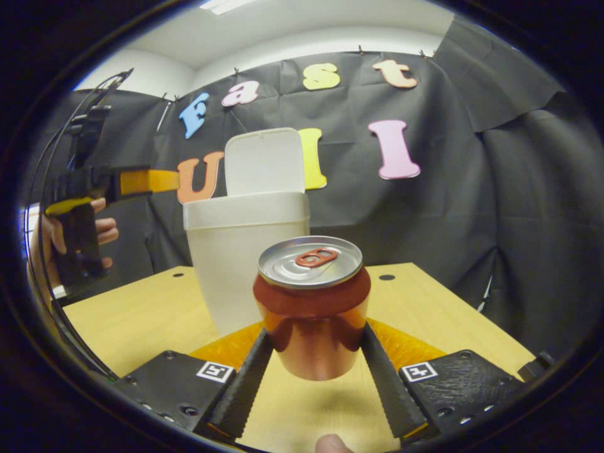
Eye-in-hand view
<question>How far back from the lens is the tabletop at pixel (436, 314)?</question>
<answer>Looks like 13 in.</answer>
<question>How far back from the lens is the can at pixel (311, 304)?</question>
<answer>Looks like 3 in.</answer>
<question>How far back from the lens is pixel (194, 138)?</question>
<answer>Looks like 37 in.</answer>
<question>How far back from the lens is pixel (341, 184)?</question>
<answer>Looks like 30 in.</answer>
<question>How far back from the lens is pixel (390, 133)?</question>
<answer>Looks like 27 in.</answer>
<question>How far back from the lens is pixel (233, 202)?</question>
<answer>Looks like 11 in.</answer>
